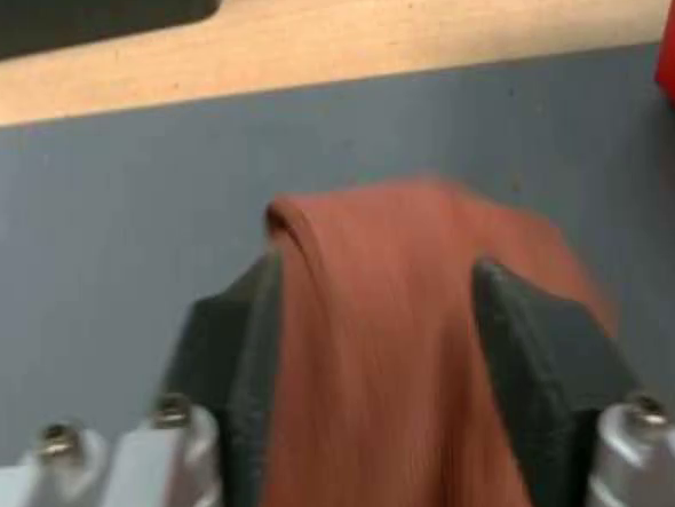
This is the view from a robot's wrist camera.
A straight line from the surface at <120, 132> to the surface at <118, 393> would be 19 cm long.
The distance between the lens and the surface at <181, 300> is 26 cm.
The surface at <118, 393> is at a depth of 23 cm.
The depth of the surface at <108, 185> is 34 cm.
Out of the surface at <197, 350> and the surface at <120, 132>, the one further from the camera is the surface at <120, 132>.
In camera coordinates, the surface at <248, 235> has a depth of 29 cm.
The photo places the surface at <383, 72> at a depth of 38 cm.
